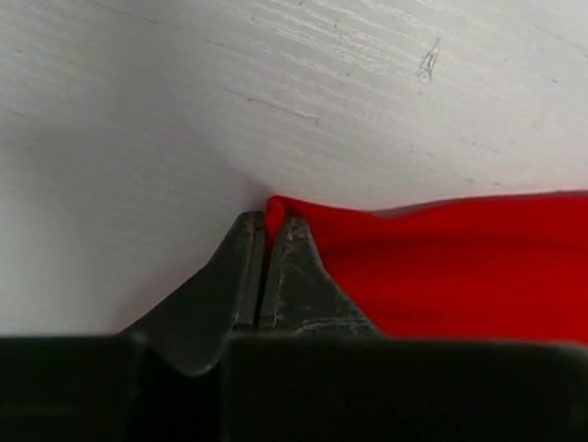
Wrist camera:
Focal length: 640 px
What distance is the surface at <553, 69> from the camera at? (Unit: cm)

13.6 centimeters.

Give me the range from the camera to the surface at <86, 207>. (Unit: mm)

145 millimeters.

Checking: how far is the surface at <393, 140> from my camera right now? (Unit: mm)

142 millimeters.

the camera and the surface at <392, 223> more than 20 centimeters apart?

No.

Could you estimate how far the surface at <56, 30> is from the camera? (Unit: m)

0.121 meters.

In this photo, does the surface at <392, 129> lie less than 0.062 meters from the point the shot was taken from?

No.

